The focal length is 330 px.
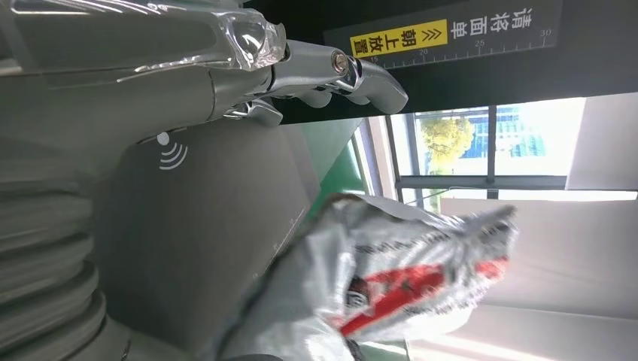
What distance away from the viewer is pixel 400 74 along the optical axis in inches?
12.14

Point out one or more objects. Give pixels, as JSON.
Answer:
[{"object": "package", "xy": [390, 277]}]

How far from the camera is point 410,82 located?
308 mm
